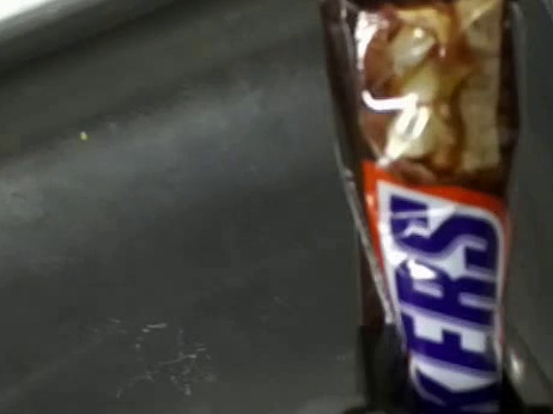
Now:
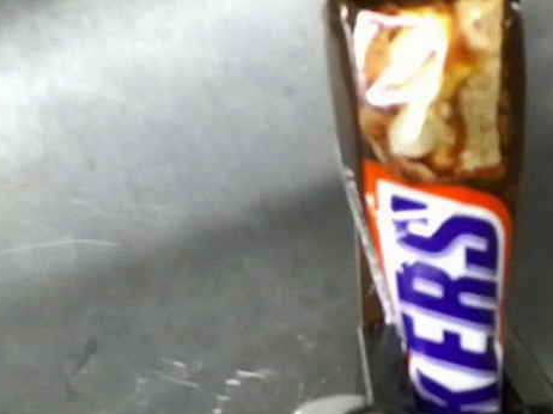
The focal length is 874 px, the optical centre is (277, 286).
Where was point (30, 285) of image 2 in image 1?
[38, 280]
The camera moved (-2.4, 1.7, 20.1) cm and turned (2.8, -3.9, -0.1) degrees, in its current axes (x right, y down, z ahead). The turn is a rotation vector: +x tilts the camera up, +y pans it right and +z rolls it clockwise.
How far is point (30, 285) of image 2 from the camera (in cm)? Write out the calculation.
Match in image 1: (38, 280)
Lens distortion: small
With the camera's turn undone = (38, 280) rotated by (-2.8, 3.9, 0.1) degrees = (101, 322)
Parallax in x = 101 - 30 = 71 px
Pixels from centre = 101 - 277 = -176 px
Depth = (focal length * move right - pixels from centre * move ahead) / parallax = (874 * (-2.4) - (-176) * 20.1) / 71 = (-2097.6 - (-3537.6)) / 71 = 1440 / 71 = 20.3 cm
